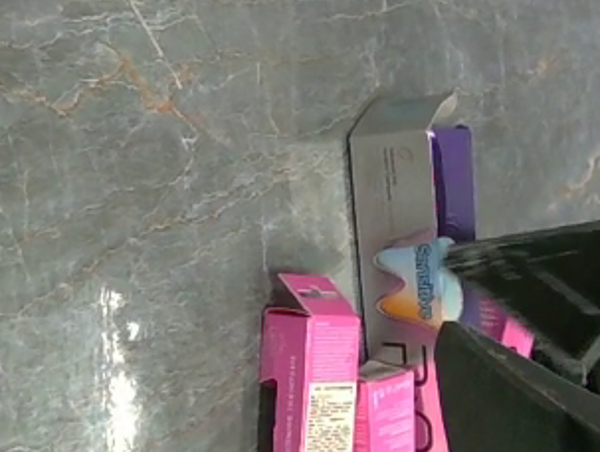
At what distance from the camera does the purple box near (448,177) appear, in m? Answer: Approximately 0.404 m
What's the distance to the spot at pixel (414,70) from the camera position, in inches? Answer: Approximately 18.5 in
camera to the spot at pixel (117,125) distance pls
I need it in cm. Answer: Approximately 31.2 cm
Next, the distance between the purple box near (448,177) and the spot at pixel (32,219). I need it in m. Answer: Approximately 0.213 m
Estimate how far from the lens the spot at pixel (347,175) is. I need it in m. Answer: Approximately 0.424 m
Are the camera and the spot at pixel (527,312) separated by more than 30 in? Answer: No
